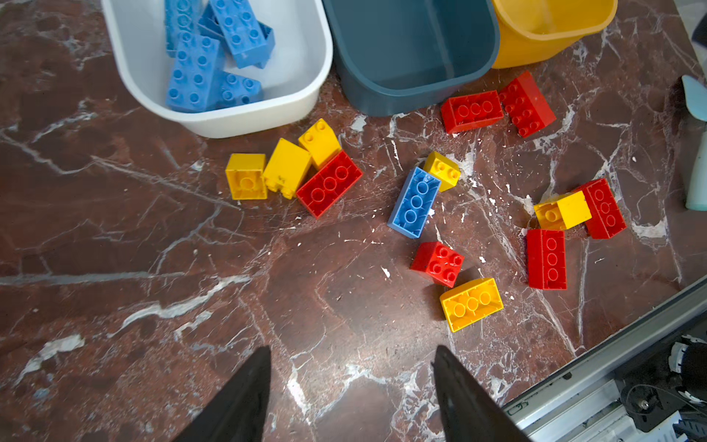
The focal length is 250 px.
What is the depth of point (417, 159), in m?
0.289
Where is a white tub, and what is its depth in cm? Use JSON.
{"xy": [293, 76], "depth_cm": 26.6}
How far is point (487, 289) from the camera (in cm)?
26.8
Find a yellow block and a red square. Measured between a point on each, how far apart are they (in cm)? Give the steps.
Yellow block: at (472, 301), depth ~ 26.4 cm
Red square: at (438, 261), depth ~ 24.0 cm
Gap in the image plane ~ 6.3 cm
Depth gap = 26.4 - 24.0 = 2.4 cm
Distance = sqrt(gap in the image plane**2 + depth gap**2) = sqrt(6.3**2 + 2.4**2) = 6.7 cm
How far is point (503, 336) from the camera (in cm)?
28.5
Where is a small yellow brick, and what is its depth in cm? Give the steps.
Location: (440, 166)
Opposite edges: (431, 153), (454, 186)
Apparent size = sqrt((454 - 431)**2 + (186 - 153)**2) = 40 px
Physical size ~ 4.1 cm
Distance = focal length * physical size / apparent size = 250 * 4.1 / 40 = 25.6 cm
